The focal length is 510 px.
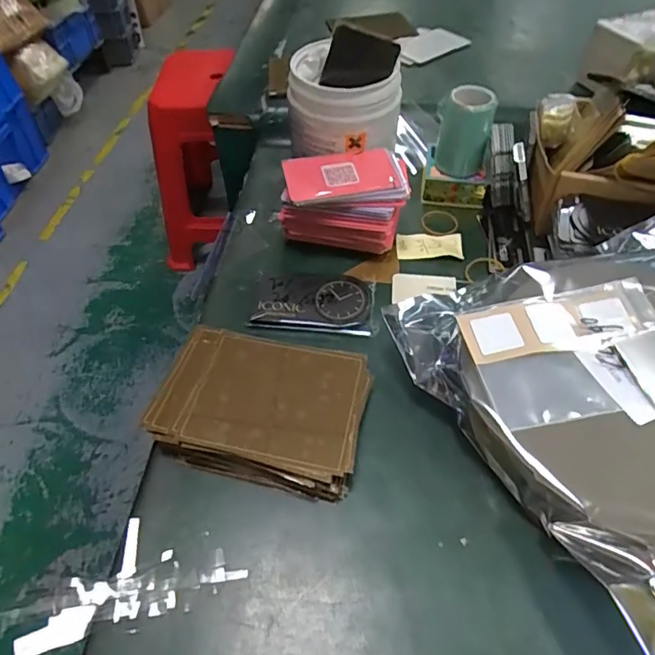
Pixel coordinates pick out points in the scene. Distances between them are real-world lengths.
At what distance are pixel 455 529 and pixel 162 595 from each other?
0.527ft

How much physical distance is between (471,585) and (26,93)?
2.117m

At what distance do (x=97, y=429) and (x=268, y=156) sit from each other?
0.884 meters

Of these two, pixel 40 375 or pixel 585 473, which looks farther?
pixel 40 375

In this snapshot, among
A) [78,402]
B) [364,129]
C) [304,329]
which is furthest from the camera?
[78,402]

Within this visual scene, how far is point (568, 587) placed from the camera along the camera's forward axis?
0.907 ft

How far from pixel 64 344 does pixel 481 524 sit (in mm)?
1247

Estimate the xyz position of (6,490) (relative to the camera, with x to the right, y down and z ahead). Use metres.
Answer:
(-0.666, 0.337, 1.060)

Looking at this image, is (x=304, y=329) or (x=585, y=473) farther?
(x=304, y=329)

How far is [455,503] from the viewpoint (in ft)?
0.982

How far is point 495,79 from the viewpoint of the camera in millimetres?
703

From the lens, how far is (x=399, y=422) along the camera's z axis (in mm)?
328

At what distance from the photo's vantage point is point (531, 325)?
312 millimetres

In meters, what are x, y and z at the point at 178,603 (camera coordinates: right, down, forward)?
(-0.078, 0.143, 0.270)

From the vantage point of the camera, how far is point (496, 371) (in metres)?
0.302

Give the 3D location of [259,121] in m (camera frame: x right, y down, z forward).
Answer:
(-0.072, -0.218, 0.529)

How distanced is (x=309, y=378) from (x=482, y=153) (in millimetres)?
251

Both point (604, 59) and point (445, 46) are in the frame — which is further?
point (445, 46)

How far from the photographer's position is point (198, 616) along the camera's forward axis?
0.269m

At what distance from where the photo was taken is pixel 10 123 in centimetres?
158.4

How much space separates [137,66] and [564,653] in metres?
2.696

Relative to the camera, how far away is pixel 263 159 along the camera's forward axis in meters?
0.507

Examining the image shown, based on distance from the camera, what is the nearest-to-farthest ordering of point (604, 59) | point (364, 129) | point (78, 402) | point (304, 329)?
point (304, 329)
point (364, 129)
point (604, 59)
point (78, 402)
